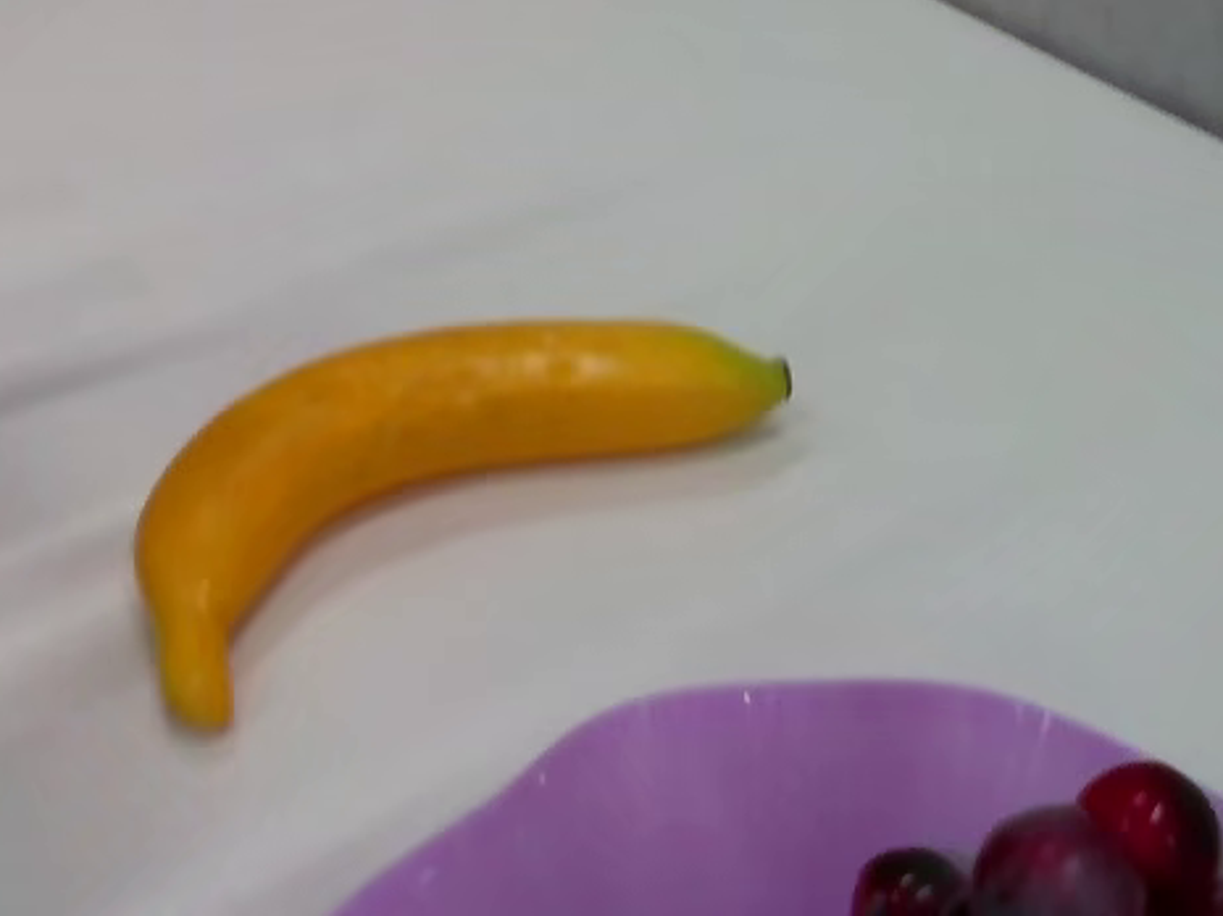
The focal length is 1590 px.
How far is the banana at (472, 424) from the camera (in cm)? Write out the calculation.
Actual size: about 15.4 cm
Edges: (150, 610), (647, 324)
Apparent size = sqrt((647 - 150)^2 + (610 - 324)^2) = 573 px
Depth = focal length * actual size / apparent size = 1590 * 15.4 / 573 = 42.7 cm
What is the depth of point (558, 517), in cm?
44.3
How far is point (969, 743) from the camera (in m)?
0.334
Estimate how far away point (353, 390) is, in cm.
43.3
